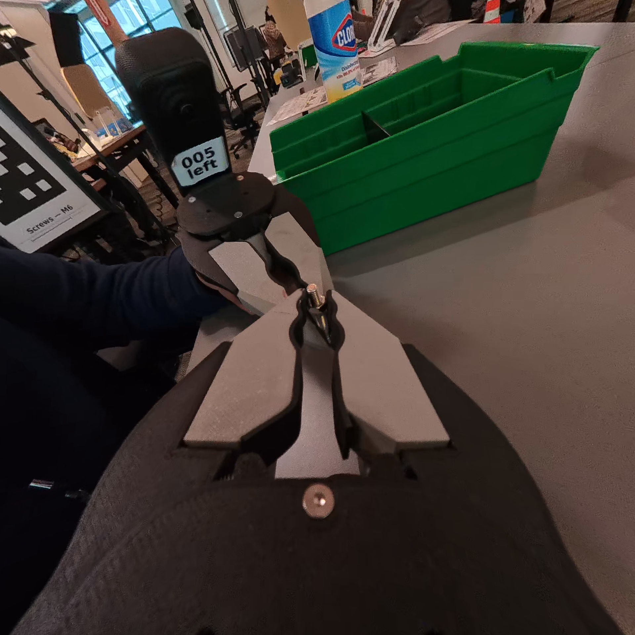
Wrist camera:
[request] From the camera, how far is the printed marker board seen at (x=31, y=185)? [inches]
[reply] 24.0 inches
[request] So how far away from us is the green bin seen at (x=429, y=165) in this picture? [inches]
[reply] 9.7 inches
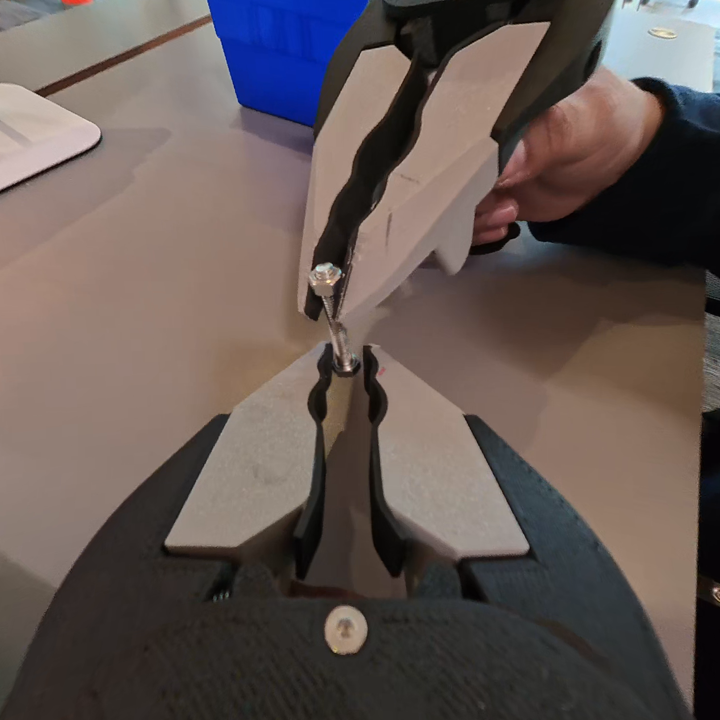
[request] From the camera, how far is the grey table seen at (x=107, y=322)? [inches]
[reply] 8.3 inches
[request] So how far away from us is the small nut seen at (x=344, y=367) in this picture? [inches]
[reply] 5.1 inches
